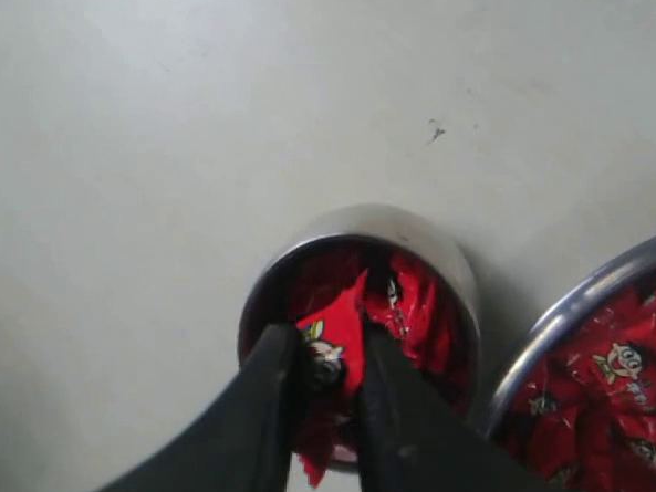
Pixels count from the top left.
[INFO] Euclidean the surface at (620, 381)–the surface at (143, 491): 17.4 centimetres.
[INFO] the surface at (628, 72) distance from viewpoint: 19.6 centimetres.
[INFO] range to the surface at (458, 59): 20.6 centimetres.
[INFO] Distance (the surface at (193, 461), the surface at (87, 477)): 23.7 centimetres.
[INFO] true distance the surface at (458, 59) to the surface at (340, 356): 14.3 centimetres.
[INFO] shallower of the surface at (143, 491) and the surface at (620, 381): The surface at (143, 491).
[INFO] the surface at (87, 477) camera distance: 26.9 centimetres.
